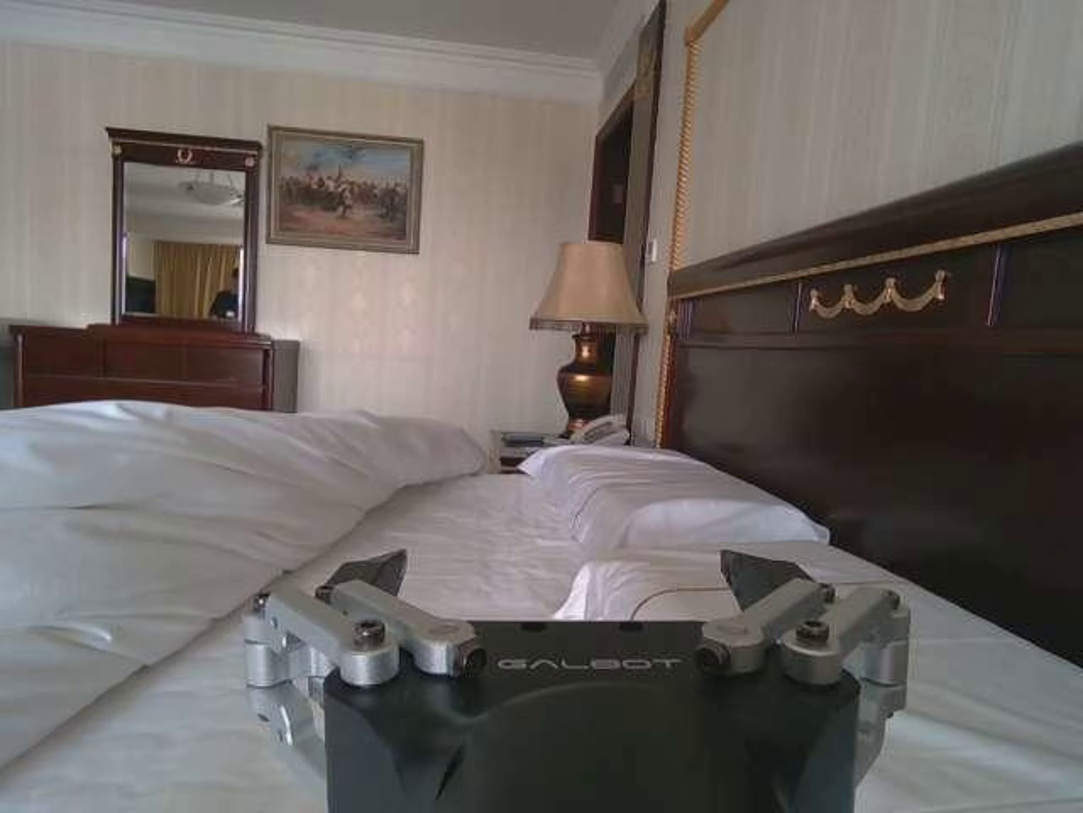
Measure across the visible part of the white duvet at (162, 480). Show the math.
Physical size: about 28.3 cm
Edge pixels: (114, 402), (239, 604)
Size in pixels = sqrt((239 - 114)^2 + (604 - 402)^2) = 238 px
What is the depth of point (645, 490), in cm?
128.5
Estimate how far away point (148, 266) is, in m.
3.45
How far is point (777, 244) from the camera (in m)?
1.35
